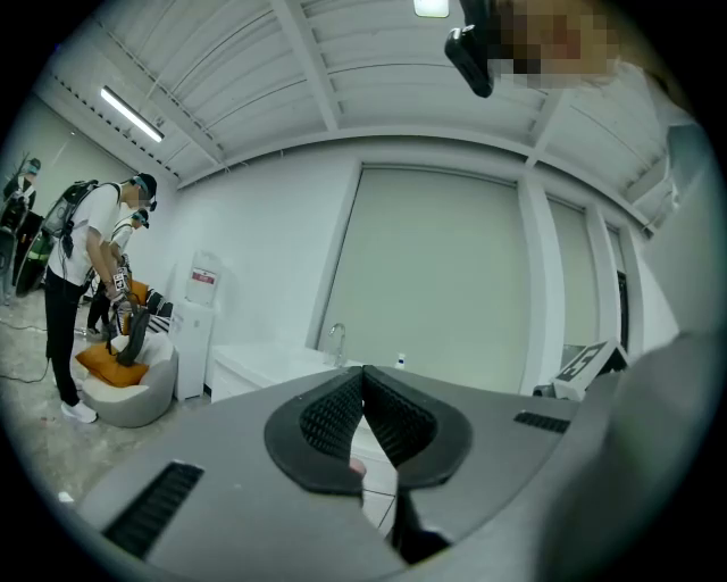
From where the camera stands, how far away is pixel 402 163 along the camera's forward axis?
4.744 feet

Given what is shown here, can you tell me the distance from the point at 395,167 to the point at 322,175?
0.72m

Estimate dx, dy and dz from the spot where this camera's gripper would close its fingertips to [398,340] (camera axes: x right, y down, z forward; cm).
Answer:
(24.3, 30.8, 101.6)

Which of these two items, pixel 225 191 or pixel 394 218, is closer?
pixel 394 218

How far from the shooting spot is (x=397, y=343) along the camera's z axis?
1122 mm

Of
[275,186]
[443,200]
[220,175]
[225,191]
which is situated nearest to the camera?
[443,200]

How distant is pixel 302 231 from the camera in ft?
4.25

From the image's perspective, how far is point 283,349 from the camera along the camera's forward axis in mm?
1008

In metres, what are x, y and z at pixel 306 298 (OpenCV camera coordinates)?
(-0.381, 0.075, 1.150)

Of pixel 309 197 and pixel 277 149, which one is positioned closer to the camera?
pixel 309 197

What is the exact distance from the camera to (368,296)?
123.6cm

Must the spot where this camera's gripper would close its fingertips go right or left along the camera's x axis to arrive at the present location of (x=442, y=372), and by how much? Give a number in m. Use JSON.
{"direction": "right", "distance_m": 0.538}

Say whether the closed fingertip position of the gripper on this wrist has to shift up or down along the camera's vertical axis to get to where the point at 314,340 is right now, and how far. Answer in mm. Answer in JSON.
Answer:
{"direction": "down", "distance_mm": 323}

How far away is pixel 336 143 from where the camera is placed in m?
1.52

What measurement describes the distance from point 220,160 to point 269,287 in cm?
237.5

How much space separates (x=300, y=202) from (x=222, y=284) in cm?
106.1

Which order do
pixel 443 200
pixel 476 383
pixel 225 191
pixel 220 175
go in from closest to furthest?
pixel 476 383, pixel 443 200, pixel 225 191, pixel 220 175

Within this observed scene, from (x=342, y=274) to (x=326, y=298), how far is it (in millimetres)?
221

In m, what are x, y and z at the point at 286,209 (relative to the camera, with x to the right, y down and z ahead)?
(-0.671, -0.704, 1.399)

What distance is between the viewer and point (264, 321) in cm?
117.6

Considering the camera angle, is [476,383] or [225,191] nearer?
[476,383]

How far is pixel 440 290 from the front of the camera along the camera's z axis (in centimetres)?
115.2

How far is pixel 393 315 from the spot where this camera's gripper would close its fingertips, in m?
1.09

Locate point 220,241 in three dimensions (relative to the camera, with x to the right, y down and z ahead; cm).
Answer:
(-150.8, -49.6, 150.9)

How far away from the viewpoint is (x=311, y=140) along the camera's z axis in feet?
4.70

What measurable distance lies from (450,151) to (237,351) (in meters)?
2.18

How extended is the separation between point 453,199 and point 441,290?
0.84 meters
